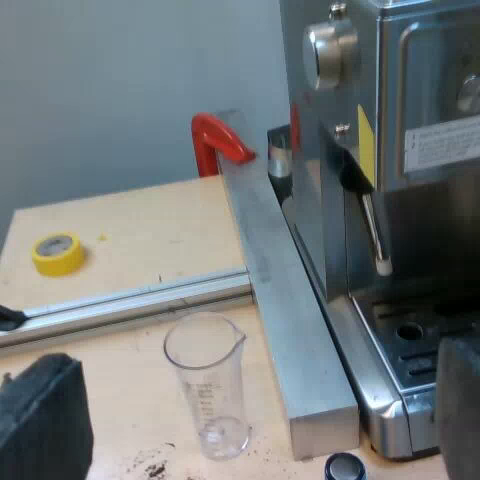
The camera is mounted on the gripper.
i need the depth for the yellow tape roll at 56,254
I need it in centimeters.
The yellow tape roll at 56,254 sits about 68.7 centimeters away.
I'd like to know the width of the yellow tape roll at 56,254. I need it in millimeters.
Around 56 millimeters across.
